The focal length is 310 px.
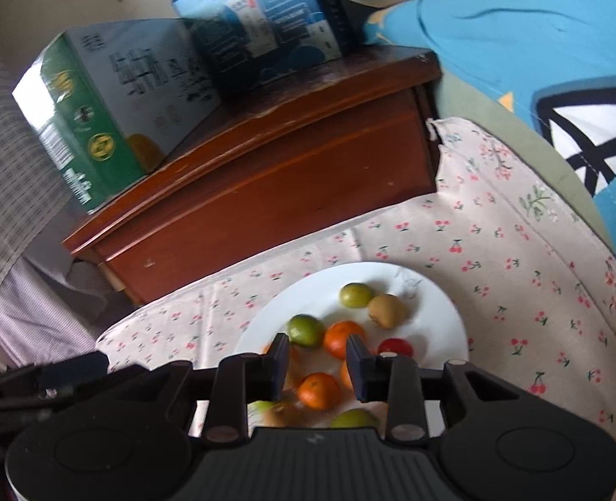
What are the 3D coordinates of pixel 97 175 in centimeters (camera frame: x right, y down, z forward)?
(-23.4, -8.6, 28.6)

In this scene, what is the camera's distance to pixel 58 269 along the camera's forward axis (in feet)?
1.524

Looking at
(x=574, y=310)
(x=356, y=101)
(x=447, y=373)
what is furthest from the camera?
(x=356, y=101)

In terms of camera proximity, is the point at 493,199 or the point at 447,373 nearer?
the point at 447,373

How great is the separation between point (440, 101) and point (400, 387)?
1.025 ft

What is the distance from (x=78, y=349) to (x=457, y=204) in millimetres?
728

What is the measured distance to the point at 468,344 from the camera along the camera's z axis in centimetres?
21.2

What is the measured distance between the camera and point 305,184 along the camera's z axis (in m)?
0.339

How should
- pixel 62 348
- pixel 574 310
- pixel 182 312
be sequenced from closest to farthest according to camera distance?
pixel 574 310, pixel 182 312, pixel 62 348

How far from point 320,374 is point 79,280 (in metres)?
0.539

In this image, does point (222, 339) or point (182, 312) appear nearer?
point (222, 339)

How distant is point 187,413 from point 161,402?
0.038ft

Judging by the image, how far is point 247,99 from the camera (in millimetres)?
404

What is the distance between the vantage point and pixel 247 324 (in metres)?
0.326

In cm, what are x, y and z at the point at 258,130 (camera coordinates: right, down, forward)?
(-4.7, -11.4, 28.0)

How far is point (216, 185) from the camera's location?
0.324 m

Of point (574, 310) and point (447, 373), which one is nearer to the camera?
point (447, 373)

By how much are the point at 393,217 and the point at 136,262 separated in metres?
0.330

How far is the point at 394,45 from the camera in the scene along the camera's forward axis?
329mm

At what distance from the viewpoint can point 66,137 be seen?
0.827 feet

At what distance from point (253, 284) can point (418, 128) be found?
0.260 meters

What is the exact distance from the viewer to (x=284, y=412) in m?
0.206

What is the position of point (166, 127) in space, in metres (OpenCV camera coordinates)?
(-0.176, -0.154, 0.342)
